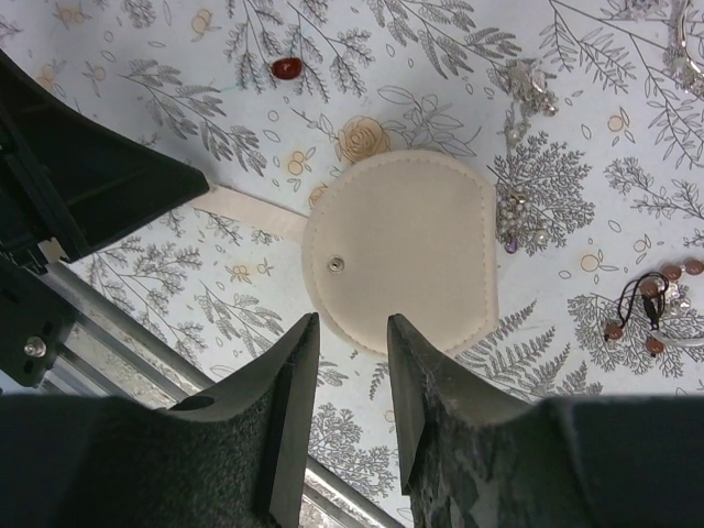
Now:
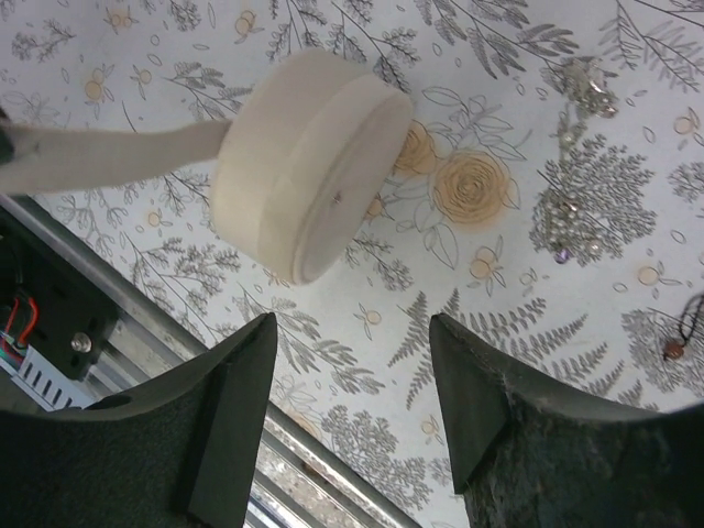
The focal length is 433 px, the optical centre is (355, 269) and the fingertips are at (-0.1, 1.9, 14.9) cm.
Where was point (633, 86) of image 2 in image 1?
[570, 87]
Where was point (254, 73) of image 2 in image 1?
[212, 71]
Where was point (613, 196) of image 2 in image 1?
[556, 189]
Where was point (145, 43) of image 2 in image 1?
[98, 39]
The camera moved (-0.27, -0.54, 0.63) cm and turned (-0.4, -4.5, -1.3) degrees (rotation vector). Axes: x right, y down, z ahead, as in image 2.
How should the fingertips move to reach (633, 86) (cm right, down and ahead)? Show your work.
Match in image 1: (570, 87)
Lens distortion: small
With the camera's turn undone = (570, 87) rotated by (0.4, 4.5, 1.3) degrees = (619, 81)
Disparity in x = 619 - 633 = -14 px
Pixels from centre = 619 - 355 = 264 px
Depth = (focal length * move right - pixels from centre * move ahead) / disparity = (433 * (-0.27) - 264 * 0.63) / (-14) = (-116.91 - 166.32) / (-14) = -283.23 / (-14) = 20.2 cm
Right of the camera ~ 13.2 cm
Down from the camera ~ -8.7 cm
Offset = (right, down, depth) - fingertips = (13.2, -8.7, 20.2) - (-0.1, 1.9, 14.9) = (13.3, -10.6, 5.3) cm
Between the fingers? no
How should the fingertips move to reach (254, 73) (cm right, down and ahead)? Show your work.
Match in image 1: (212, 71)
Lens distortion: small
With the camera's turn undone = (212, 71) rotated by (0.4, 4.5, 1.3) degrees = (253, 69)
Disparity in y = 69 - 73 = -4 px, too small to triangulate
Depth by eye ~ 25.1 cm
Right of the camera = (x - centre x) * depth / focal length = (254 - 355) * 25.1 / 433 = -5.9 cm
Down from the camera = (y - centre y) * depth / focal length = (73 - 269) * 25.1 / 433 = -11.4 cm
Offset = (right, down, depth) - fingertips = (-5.9, -11.4, 25.1) - (-0.1, 1.9, 14.9) = (-5.8, -13.3, 10.2) cm
Between the fingers? no
